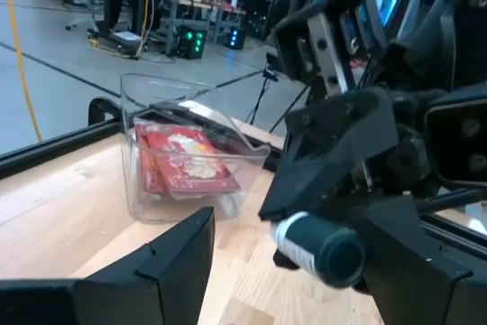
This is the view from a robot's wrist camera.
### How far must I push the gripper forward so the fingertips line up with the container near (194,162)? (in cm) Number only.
28.3

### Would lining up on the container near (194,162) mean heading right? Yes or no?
No.

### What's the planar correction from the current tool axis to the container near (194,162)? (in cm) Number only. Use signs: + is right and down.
[-9.3, 7.8]

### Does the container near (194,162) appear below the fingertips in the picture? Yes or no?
No.

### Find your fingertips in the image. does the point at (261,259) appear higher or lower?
Lower.

